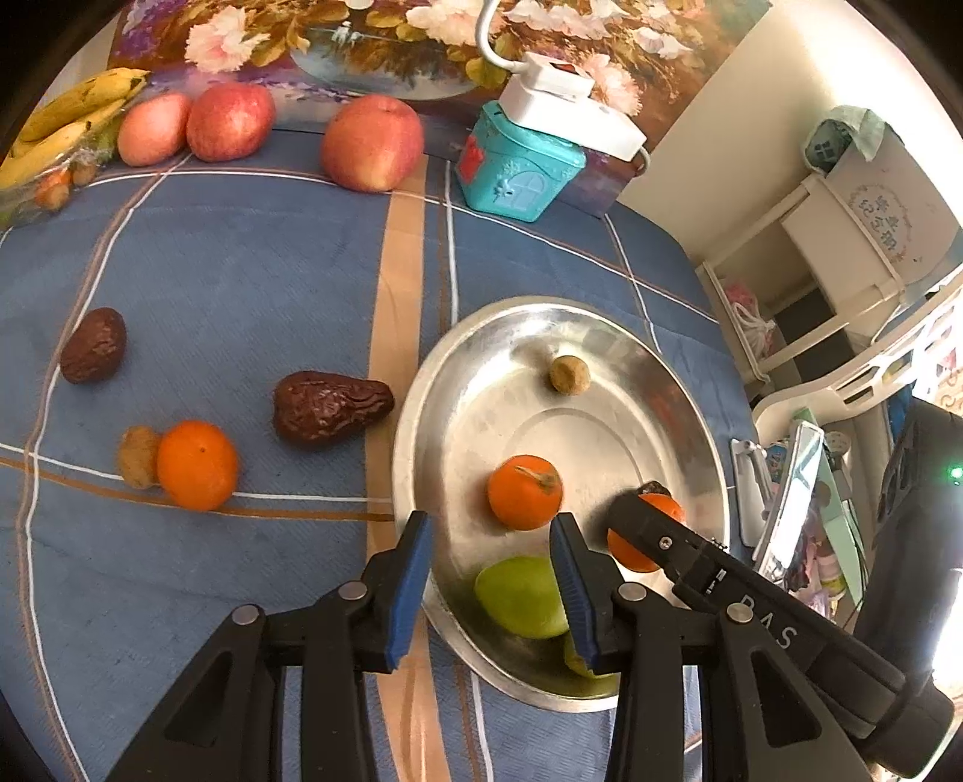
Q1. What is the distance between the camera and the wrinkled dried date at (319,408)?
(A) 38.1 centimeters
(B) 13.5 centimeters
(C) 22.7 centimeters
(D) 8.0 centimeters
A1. B

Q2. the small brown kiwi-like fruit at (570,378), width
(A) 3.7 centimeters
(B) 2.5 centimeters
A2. B

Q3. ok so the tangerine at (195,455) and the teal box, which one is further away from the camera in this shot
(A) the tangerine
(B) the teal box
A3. B

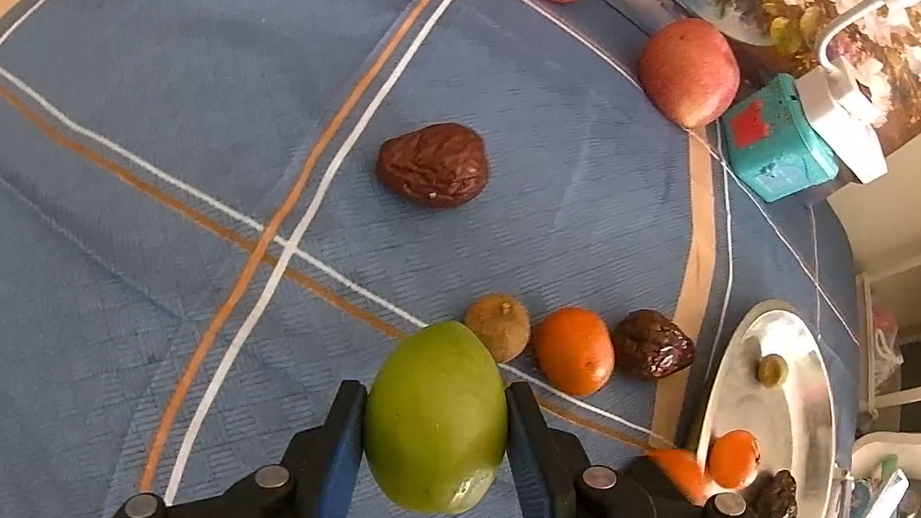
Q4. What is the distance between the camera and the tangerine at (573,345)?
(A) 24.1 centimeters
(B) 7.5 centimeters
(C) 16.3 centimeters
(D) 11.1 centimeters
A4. C

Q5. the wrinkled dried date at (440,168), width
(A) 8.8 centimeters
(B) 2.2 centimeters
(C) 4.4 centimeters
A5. C

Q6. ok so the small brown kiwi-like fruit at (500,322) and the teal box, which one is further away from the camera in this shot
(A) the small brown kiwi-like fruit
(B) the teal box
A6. B

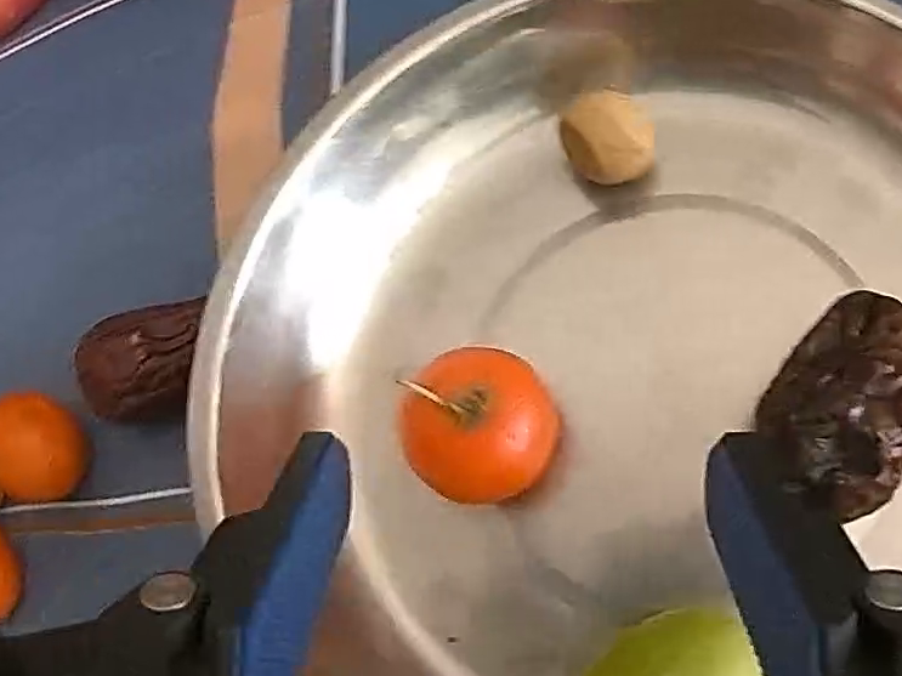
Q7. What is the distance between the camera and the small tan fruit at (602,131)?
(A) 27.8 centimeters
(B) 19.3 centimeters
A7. B

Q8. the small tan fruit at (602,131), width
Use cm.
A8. 2.5 centimeters

